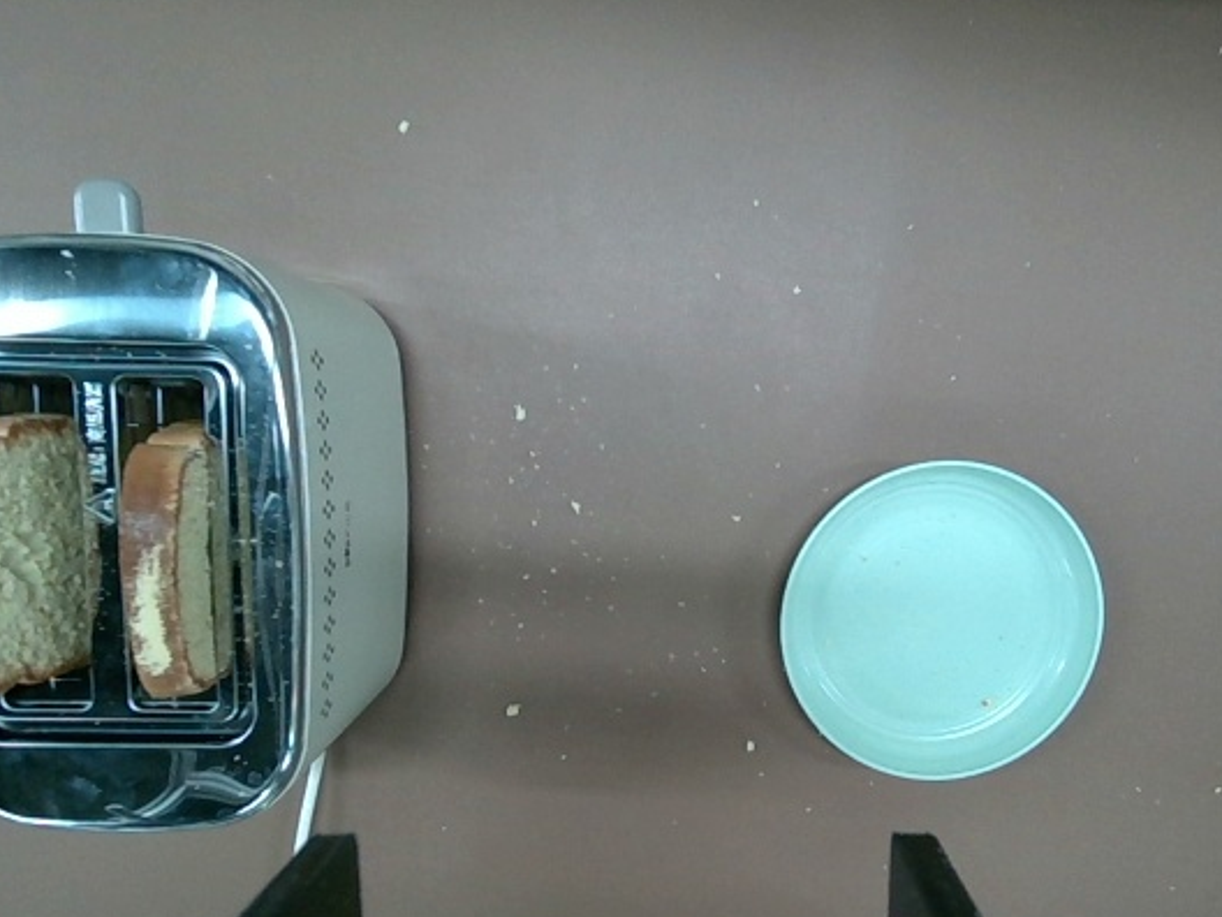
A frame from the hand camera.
Prompt: Which side of the plate at <943, 605> would you tap to send it away from the middle of the picture, left or right?
Response: left

Prompt: For the slowest grab of the toaster, should the gripper parked at the left or right edge of the picture be used?
Response: right

